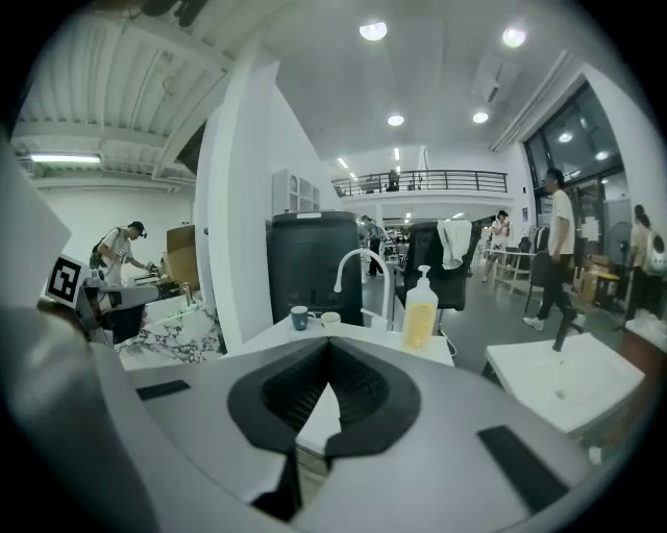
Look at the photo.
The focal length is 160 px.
Q1. Is the separation between the spot seen at 300,315 and the camera under 0.3 m? Yes or no?
A1. no

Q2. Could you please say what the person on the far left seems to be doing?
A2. Working with their hands at a counter

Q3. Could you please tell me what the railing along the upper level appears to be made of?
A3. Dark metal

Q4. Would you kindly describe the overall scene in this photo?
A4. A wide-angle view past a gripper shows a large, bright indoor space with white walls, ceiling lights and a railed upper level. A pump bottle of yellow liquid, a curved white tap and small cups are on a white surface in front, with a white basin to the right. Several people are standing or working around the room.

Q5. The point at 428,198 or the point at 200,213, which one's closer?
A5. the point at 200,213

